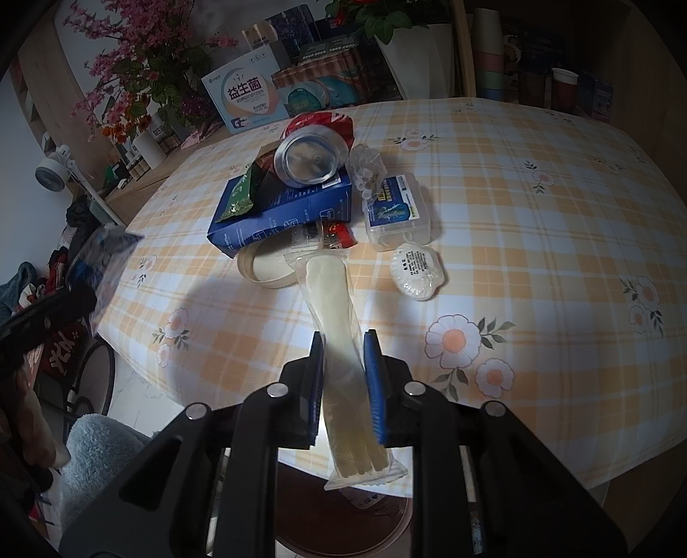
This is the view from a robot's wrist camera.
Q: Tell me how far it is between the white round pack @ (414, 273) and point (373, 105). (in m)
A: around 0.438 m
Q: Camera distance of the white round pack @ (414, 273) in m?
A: around 0.188 m
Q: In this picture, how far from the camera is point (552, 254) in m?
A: around 0.175 m
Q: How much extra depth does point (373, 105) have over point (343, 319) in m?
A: around 0.327 m
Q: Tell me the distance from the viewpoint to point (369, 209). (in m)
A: around 0.222 m
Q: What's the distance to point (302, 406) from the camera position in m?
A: around 0.075 m
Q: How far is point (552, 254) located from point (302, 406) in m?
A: around 0.225 m
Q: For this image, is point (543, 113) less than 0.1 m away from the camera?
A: no
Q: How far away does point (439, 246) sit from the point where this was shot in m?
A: around 0.214 m
